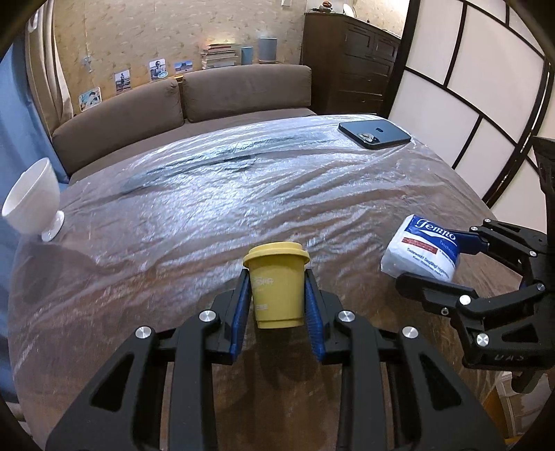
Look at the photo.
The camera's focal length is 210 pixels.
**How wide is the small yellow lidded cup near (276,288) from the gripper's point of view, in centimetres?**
2.7 centimetres.

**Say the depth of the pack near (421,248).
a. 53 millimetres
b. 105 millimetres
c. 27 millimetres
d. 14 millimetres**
b

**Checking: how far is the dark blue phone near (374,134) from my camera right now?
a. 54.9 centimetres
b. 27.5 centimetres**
b

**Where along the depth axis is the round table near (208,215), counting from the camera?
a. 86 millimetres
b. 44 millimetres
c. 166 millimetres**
c

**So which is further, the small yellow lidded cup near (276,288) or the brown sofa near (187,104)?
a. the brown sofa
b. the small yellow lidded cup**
a

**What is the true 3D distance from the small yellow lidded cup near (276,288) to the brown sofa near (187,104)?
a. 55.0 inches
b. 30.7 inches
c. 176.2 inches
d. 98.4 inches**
a

